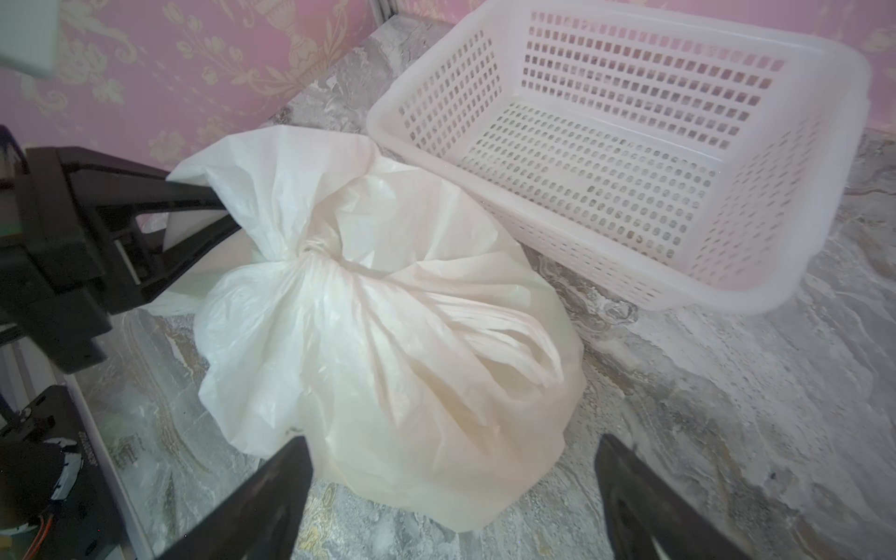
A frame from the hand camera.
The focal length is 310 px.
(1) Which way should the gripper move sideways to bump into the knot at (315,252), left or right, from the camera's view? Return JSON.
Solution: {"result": "left"}
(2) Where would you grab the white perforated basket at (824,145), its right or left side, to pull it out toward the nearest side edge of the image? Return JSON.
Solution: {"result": "right"}
